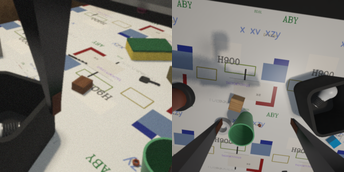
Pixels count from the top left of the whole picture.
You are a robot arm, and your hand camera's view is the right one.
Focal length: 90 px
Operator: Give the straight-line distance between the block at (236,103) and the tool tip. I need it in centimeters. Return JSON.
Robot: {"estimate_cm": 13}
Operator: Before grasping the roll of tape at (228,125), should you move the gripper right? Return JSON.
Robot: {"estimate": false}
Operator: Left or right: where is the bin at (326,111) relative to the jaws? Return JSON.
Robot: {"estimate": "right"}
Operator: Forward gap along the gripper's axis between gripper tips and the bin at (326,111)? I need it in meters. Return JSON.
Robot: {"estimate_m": 0.14}
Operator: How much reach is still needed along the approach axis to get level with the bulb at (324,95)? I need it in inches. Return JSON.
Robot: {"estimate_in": 4}
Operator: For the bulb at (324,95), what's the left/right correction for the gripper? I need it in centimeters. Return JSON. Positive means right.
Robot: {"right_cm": 18}
